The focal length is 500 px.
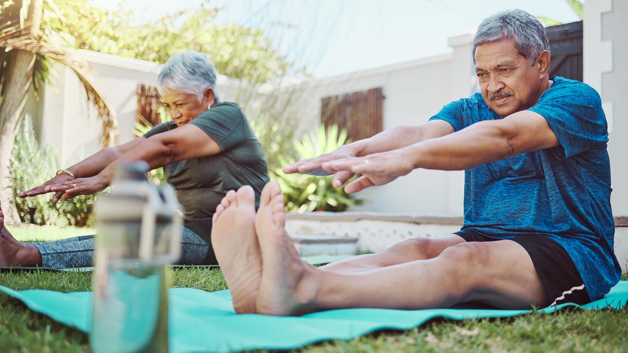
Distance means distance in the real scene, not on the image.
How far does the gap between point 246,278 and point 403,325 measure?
0.47 metres

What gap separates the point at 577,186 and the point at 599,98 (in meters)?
0.33

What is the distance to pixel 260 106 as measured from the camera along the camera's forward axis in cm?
769

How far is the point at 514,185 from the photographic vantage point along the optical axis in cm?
204

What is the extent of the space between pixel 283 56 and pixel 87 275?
5538 millimetres

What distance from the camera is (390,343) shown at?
133 cm

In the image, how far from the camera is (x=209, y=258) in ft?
10.2

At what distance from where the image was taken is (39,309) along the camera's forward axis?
57.3 inches

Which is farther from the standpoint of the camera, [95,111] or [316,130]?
[316,130]

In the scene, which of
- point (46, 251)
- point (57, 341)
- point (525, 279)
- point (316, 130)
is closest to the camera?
point (57, 341)

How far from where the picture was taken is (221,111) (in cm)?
297

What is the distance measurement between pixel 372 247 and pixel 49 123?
11.2 ft

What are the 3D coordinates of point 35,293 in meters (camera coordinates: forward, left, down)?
(1.71, 0.94, 0.40)

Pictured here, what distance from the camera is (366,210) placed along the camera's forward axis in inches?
328

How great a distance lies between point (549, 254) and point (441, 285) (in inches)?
16.5

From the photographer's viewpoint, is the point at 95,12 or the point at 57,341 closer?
the point at 57,341

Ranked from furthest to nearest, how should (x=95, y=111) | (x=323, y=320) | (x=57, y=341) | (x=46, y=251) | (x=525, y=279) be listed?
(x=95, y=111) → (x=46, y=251) → (x=525, y=279) → (x=323, y=320) → (x=57, y=341)

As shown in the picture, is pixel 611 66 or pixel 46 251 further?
pixel 611 66

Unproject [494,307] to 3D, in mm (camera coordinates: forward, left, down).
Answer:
(1844, -660, 478)

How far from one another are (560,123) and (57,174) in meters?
2.50

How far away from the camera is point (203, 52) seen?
6996mm

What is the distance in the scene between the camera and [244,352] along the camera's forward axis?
1.18 meters

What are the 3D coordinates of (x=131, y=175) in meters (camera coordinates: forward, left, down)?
(0.95, 0.34, 0.00)
